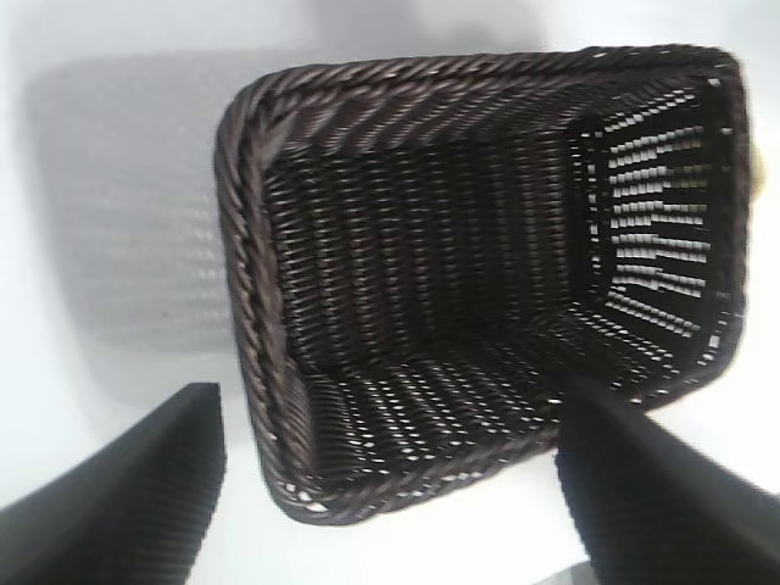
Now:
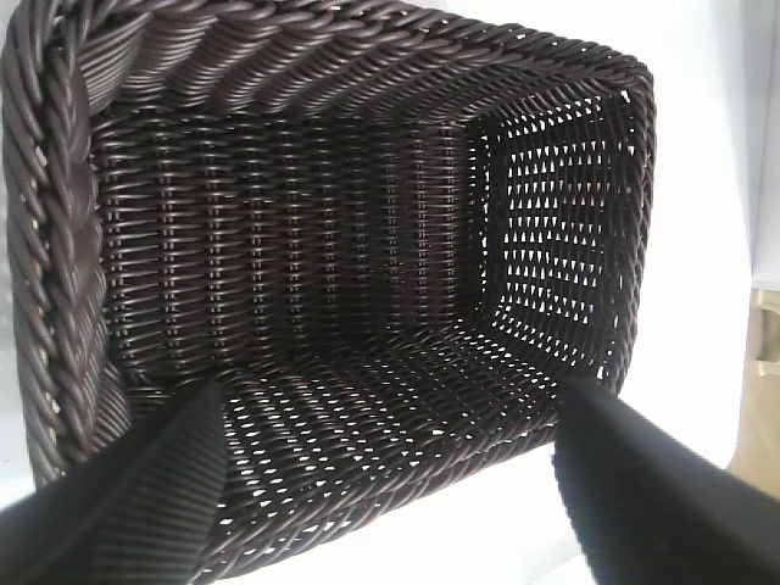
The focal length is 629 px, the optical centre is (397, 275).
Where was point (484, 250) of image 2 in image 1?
[593, 237]
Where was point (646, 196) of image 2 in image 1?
[746, 173]
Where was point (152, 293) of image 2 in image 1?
[315, 302]
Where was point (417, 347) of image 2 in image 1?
[535, 330]
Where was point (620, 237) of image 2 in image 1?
[724, 214]
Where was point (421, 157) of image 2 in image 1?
[525, 163]
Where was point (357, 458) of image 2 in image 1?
[485, 424]
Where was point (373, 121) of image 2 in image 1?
[478, 139]
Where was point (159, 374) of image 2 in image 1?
[325, 364]
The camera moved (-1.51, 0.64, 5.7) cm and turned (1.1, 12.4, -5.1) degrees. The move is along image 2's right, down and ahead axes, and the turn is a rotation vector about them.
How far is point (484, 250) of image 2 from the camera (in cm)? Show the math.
In image 1: (593, 237)
Lens distortion: small
Without the rotation = (593, 237) rotated by (-1.1, -12.4, 5.1) degrees = (453, 261)
Parallax in x = 453 - 484 = -31 px
Pixels from centre = 453 - 397 = 56 px
Depth = (focal length × move right - pixels from centre × move ahead) / parallax = (629 × (-1.51) - 56 × 5.7) / (-31) = (-949.79 - 319.2) / (-31) = -1268.99 / (-31) = 40.9 cm
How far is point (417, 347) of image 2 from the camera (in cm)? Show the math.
In image 1: (535, 330)
Lens distortion: small
Without the rotation = (535, 330) rotated by (-1.1, -12.4, 5.1) degrees = (391, 347)
Parallax in x = 391 - 417 = -26 px
Pixels from centre = 391 - 397 = -6 px
Depth = (focal length × move right - pixels from centre × move ahead) / parallax = (629 × (-1.51) - (-6) × 5.7) / (-26) = (-949.79 - (-34.2)) / (-26) = -915.59 / (-26) = 35.2 cm
